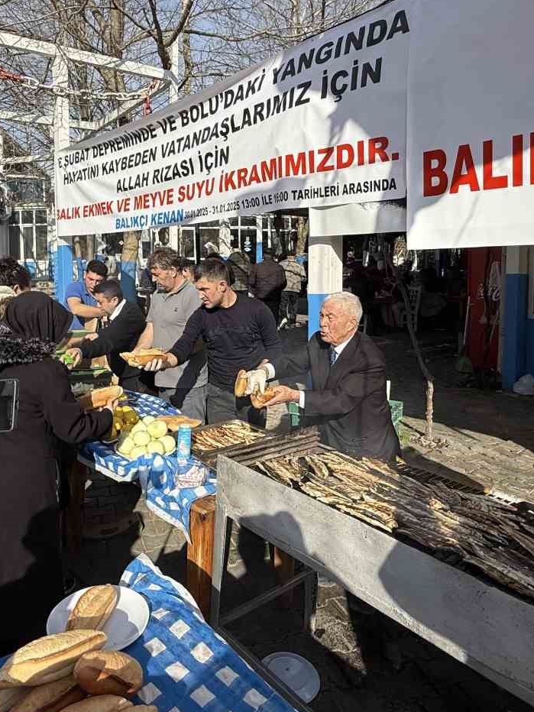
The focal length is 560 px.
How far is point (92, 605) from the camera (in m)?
1.80
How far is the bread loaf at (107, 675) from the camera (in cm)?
148.4
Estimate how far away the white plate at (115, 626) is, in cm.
179.6
